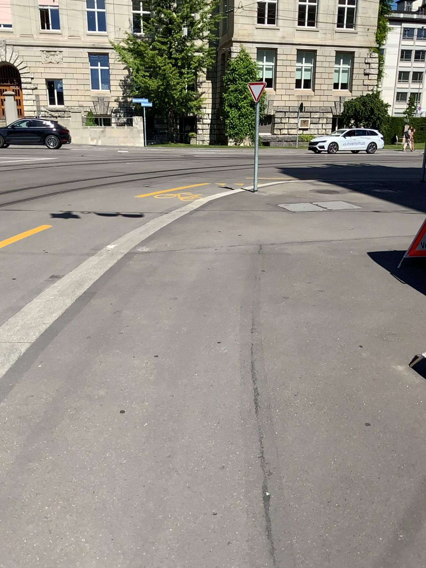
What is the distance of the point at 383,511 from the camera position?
1.85 m

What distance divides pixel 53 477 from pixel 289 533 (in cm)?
101

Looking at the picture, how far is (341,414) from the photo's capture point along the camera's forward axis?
2458 mm

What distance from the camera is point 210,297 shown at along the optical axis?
4.03 metres

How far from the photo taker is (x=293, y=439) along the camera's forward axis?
2273mm

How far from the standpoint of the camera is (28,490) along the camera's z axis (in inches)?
78.0

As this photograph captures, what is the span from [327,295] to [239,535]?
2.62 meters

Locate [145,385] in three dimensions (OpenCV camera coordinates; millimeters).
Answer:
(-386, 577, 2735)

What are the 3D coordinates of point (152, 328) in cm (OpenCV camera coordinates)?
(-44, 32, 345)

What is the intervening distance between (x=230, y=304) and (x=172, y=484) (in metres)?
2.04

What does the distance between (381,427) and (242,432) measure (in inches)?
27.0

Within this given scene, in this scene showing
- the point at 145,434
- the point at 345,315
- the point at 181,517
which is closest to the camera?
the point at 181,517

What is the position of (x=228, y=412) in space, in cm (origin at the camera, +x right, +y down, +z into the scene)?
(8, 66, 248)

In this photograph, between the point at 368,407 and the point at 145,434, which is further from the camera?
the point at 368,407

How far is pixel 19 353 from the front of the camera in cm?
315

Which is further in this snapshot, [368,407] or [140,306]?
[140,306]

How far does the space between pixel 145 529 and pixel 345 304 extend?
8.56ft

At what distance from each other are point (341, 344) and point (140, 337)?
1366mm

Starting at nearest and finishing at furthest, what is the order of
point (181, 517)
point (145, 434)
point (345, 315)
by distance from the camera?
point (181, 517) → point (145, 434) → point (345, 315)

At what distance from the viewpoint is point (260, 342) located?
10.7 ft

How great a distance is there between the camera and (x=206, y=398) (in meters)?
2.60

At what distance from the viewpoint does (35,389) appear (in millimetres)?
2711
